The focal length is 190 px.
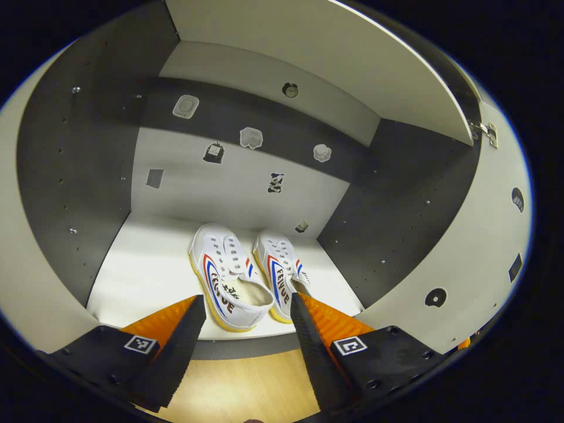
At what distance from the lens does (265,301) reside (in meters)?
0.23

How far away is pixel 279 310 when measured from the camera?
0.791ft

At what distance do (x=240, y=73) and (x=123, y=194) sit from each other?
323mm

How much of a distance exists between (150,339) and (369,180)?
0.51m

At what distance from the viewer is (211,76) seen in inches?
8.52

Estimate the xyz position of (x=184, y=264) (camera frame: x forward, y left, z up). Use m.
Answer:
(0.285, 0.169, -0.107)

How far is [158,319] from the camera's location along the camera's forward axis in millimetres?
82

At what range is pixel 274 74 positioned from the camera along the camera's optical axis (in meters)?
0.25

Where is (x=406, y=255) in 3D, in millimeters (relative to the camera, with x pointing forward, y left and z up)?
(322, -268, -100)

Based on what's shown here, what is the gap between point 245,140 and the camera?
0.32 meters

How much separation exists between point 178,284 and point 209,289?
0.07 m

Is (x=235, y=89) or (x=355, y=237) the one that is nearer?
(x=235, y=89)

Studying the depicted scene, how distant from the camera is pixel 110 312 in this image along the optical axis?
13.1cm

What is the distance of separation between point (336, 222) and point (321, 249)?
0.10m

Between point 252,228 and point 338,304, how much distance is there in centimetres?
29.4

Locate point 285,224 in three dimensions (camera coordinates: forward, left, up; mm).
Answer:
(493, -9, -39)

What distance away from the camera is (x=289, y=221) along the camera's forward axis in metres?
0.49

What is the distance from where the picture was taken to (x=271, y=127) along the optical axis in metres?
0.32

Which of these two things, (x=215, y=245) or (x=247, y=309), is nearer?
(x=247, y=309)

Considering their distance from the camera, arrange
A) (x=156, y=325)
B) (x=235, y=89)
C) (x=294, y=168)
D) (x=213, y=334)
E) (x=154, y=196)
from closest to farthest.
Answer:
(x=156, y=325) → (x=213, y=334) → (x=235, y=89) → (x=154, y=196) → (x=294, y=168)

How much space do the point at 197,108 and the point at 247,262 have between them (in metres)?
0.31

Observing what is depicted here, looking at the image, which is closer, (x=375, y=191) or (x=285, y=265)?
(x=285, y=265)

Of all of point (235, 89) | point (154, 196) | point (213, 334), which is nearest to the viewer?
point (213, 334)
